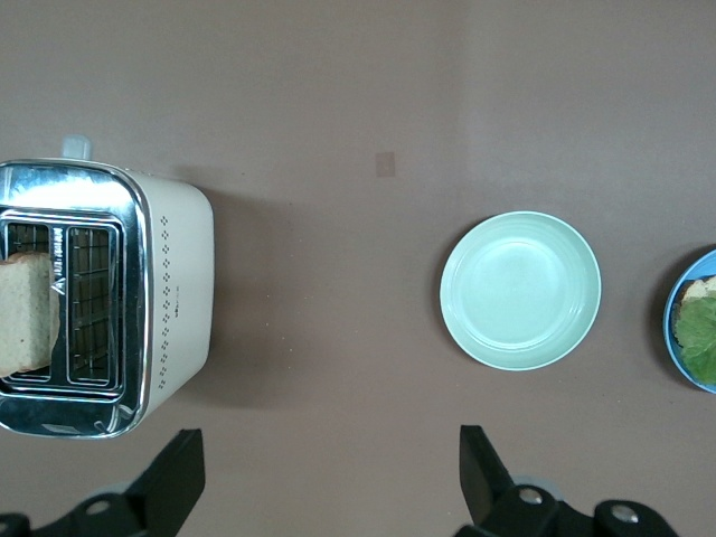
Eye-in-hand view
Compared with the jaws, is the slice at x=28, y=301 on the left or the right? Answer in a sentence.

With the gripper as reference, the slice at x=28, y=301 sits to the left.

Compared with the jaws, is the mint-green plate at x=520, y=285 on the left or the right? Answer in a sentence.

With the gripper as reference, the mint-green plate at x=520, y=285 sits to the right.

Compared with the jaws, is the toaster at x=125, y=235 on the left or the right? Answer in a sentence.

With the gripper as reference, the toaster at x=125, y=235 sits to the left.

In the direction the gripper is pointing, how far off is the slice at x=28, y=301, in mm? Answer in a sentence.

The gripper's remaining advance to be level with the slice at x=28, y=301 is 207 mm.

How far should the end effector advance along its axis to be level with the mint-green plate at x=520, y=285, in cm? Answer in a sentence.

Measured along the approach axis, the fingertips are short of the mint-green plate at x=520, y=285 by 38.6 cm.

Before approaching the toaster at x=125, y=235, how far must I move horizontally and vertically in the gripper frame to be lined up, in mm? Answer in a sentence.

In the gripper's frame, pointing the fingers straight at the toaster at x=125, y=235 calls for a shift of 190 mm left and 76 mm up.

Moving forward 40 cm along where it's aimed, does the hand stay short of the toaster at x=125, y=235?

No

